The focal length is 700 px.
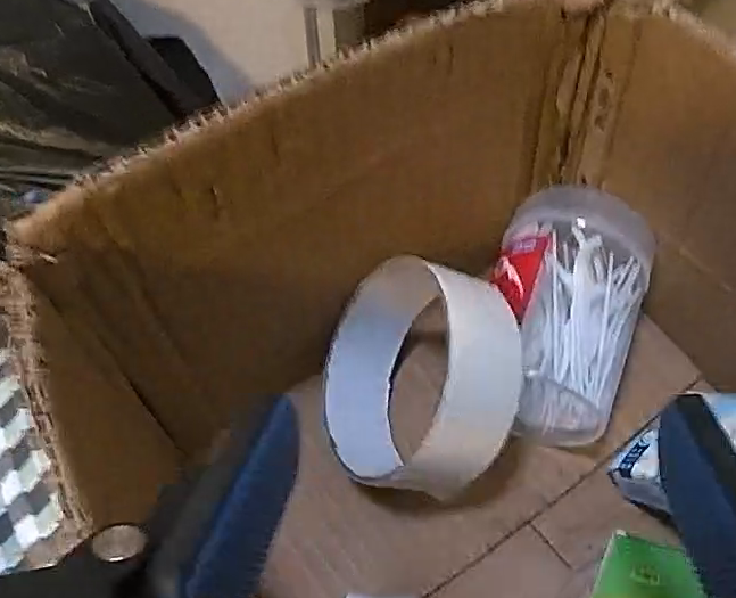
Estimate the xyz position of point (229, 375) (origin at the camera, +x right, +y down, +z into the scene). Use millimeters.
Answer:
(-53, 29, 262)

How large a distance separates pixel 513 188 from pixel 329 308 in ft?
0.297

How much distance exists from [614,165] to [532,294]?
7.2 centimetres

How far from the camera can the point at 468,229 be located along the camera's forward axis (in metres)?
0.285

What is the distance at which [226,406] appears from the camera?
0.908 feet

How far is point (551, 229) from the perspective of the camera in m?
0.261

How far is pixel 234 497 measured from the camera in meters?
0.096

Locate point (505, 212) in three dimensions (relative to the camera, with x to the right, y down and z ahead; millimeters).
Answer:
(58, -36, 292)

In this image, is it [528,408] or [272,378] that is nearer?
[528,408]

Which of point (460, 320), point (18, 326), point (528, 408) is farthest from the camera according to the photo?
point (528, 408)

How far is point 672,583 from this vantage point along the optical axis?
17.0 centimetres

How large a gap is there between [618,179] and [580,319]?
0.221ft

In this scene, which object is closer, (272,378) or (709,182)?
(709,182)

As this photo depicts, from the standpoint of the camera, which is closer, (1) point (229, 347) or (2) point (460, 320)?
(2) point (460, 320)

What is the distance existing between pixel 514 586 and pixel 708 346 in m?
0.130

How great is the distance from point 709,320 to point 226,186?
0.200 metres

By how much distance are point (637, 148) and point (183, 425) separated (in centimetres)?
20.8

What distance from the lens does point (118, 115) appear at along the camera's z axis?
595 mm

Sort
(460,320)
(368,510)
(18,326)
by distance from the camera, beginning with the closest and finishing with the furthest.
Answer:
(18,326) → (460,320) → (368,510)

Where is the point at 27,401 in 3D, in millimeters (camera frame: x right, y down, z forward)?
(-76, 24, 143)

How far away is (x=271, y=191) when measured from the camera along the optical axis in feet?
0.681

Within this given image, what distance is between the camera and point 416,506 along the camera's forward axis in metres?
0.267

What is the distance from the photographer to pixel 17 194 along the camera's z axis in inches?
24.82
